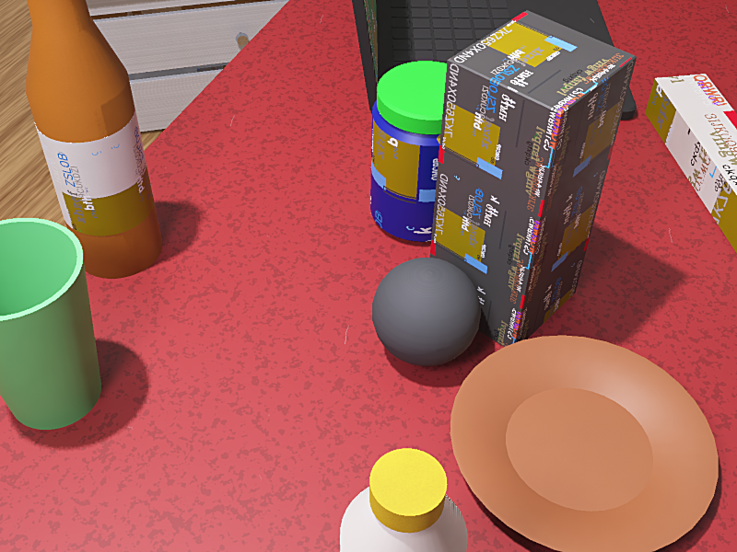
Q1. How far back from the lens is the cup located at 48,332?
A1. ~460mm

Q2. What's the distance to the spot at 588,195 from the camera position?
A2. ~527mm

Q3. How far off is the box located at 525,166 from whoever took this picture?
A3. ~473mm

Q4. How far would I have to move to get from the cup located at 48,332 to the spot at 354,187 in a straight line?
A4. ~288mm

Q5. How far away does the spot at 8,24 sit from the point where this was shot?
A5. ~2404mm

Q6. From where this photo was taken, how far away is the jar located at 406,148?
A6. ~577mm

